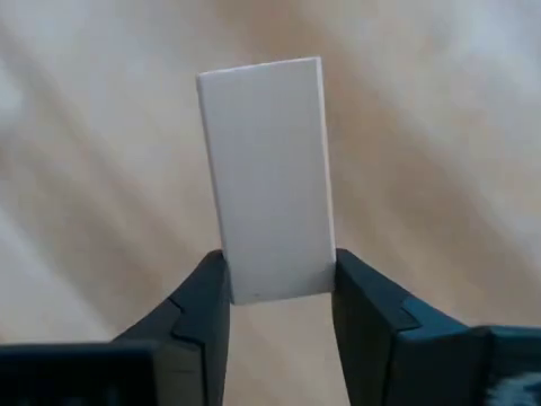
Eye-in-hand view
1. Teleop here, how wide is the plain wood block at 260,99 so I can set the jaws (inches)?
1.2 inches
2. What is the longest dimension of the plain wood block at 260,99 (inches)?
2.4 inches
